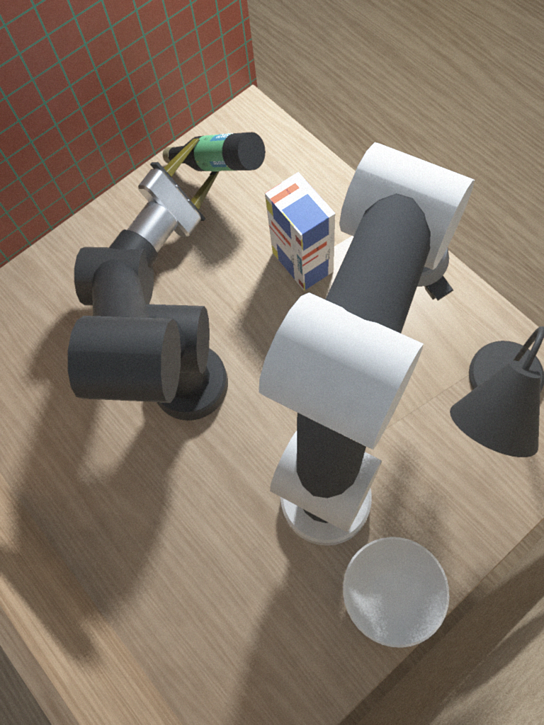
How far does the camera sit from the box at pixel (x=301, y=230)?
103.6 cm
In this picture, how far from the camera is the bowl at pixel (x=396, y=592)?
100.0 cm
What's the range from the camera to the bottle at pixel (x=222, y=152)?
113.5 cm
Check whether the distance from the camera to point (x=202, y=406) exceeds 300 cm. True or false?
False
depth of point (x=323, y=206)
104.9 cm
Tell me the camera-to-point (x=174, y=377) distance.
80.2 cm
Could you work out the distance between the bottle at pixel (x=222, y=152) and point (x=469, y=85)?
139.4 cm
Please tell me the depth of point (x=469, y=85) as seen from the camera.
220.8 cm
